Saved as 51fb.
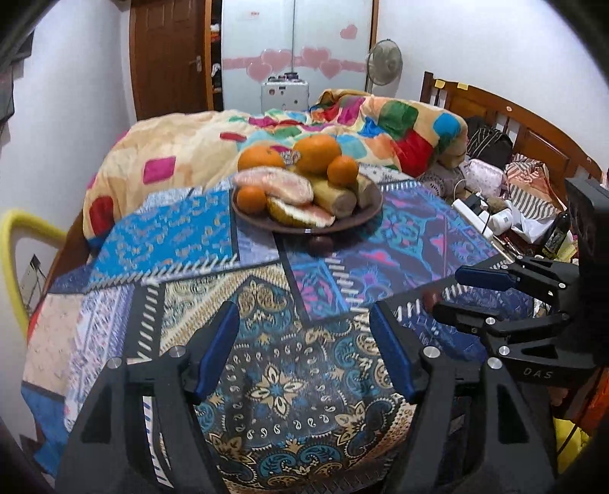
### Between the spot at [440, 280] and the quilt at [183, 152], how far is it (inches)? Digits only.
24.4

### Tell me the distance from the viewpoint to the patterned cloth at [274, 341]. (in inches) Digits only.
6.4

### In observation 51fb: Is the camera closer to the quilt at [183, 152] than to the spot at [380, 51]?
yes

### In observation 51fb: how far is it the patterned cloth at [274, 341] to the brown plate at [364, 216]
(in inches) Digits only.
6.5

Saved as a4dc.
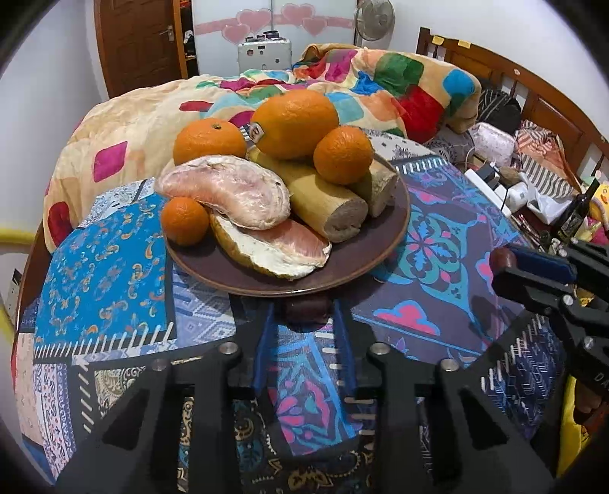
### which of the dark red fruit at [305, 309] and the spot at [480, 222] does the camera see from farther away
spot at [480, 222]

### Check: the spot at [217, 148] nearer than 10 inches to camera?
yes

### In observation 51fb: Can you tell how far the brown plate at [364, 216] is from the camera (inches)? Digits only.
10.0

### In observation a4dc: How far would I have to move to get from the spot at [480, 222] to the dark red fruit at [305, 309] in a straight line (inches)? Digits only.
7.4

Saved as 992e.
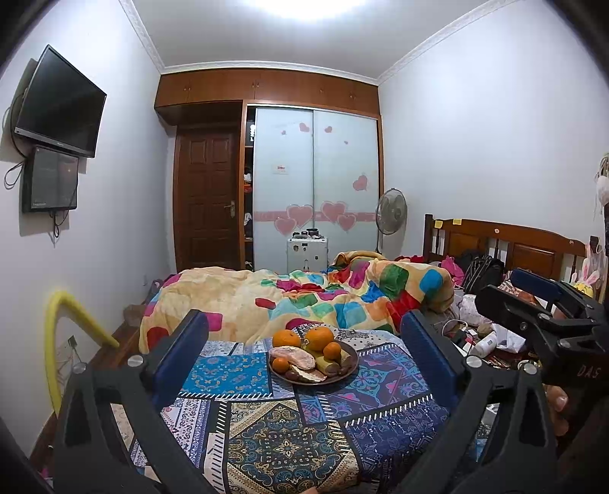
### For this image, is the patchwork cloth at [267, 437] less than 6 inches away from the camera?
no

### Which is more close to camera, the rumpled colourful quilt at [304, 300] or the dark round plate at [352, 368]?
dark round plate

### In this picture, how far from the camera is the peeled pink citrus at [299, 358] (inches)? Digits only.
17.4

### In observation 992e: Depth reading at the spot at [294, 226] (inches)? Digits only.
93.4

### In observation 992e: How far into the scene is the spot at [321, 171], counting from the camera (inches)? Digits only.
92.5

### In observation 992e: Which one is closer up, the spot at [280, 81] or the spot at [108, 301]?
spot at [108, 301]

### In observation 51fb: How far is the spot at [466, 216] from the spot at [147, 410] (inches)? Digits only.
32.2

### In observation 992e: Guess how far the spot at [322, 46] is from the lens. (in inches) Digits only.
66.4

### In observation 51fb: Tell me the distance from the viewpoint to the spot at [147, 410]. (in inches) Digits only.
4.1

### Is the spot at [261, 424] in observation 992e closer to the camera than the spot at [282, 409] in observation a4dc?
no

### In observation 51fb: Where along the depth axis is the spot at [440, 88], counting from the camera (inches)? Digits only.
45.4

